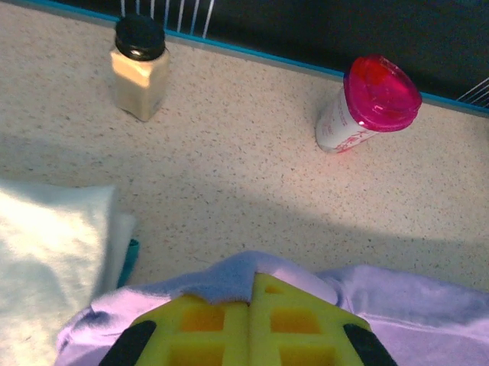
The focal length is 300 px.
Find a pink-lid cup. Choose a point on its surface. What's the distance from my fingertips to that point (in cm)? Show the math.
Where the fingertips would meet: pixel (248, 291), depth ≈ 9.3 cm
Pink-lid cup: pixel (377, 101), depth ≈ 31.4 cm
Ahead = object depth − fingertip depth = 31.4 − 9.3 = 22.1 cm
Right of the fingertips ≈ 14.0 cm
Down from the fingertips ≈ -12.1 cm
Distance = √(ahead² + right² + down²) = √(22.1² + 14.0² + (-12.1)²) = 28.8 cm
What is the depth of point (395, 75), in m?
0.339
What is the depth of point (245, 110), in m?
0.393
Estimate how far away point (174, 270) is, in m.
0.293
